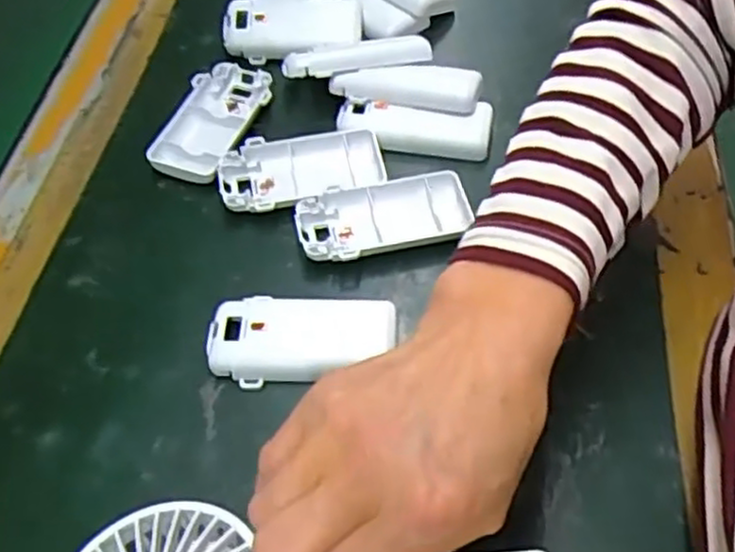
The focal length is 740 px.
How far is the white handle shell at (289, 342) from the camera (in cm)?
36.9
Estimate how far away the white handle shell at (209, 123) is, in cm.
46.5
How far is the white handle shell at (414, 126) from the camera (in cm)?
45.1
